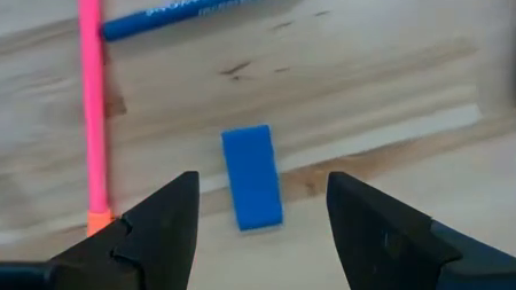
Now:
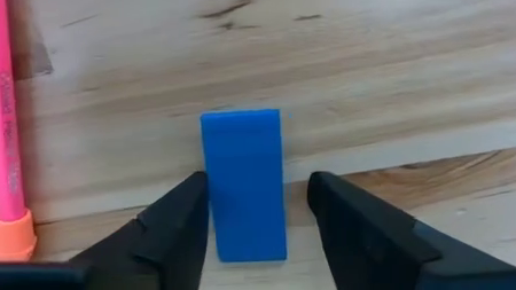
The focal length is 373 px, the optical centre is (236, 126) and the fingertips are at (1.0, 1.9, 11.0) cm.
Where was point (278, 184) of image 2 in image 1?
[273, 174]
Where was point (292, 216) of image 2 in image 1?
[285, 195]
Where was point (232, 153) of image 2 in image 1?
[243, 156]
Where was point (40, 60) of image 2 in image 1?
[119, 106]
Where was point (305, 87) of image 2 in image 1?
[284, 111]
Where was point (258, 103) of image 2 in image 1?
[256, 123]
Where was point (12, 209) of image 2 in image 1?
[101, 205]
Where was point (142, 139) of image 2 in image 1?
[185, 151]
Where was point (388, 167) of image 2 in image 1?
[341, 157]
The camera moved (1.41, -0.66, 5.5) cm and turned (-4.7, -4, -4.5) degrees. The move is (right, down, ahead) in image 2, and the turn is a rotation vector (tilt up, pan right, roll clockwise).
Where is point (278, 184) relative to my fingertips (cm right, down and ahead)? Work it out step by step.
In image 1: (273, 174)
Lens distortion: small
Corrected for the turn = (273, 174) rotated by (4.7, 4, 4.5) degrees = (296, 147)
Disparity in y = 147 - 184 = -37 px
Pixels from centre = 147 - 126 = 21 px
Depth = (focal length * move down - pixels from centre * move ahead) / disparity = (373 * (-0.66) - 21 * 5.5) / (-37) = (-246.18 - 115.5) / (-37) = -361.68 / (-37) = 9.8 cm
Right of the camera = (x - centre x) * depth / focal length = (278 - 236) * 9.8 / 373 = 1.1 cm
Down from the camera = (y - centre y) * depth / focal length = (184 - 126) * 9.8 / 373 = 1.5 cm
Offset = (right, down, depth) - fingertips = (1.1, 1.5, 9.8) - (1.0, 1.9, 11.0) = (0.1, -0.4, -1.2) cm
Would the fingertips close on that exact spot? yes
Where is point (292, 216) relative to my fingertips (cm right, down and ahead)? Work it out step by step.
In image 1: (285, 195)
Lens distortion: small
Corrected for the turn = (285, 195) rotated by (4.7, 4, 4.5) degrees = (307, 169)
Disparity in y = 169 - 216 = -47 px
Pixels from centre = 169 - 126 = 43 px
Depth = (focal length * move down - pixels from centre * move ahead) / disparity = (373 * (-0.66) - 43 * 5.5) / (-47) = (-246.18 - 236.5) / (-47) = -482.68 / (-47) = 10.3 cm
Right of the camera = (x - centre x) * depth / focal length = (292 - 236) * 10.3 / 373 = 1.5 cm
Down from the camera = (y - centre y) * depth / focal length = (216 - 126) * 10.3 / 373 = 2.5 cm
Offset = (right, down, depth) - fingertips = (1.5, 2.5, 10.3) - (1.0, 1.9, 11.0) = (0.5, 0.6, -0.7) cm
Would the fingertips close on that exact spot? yes
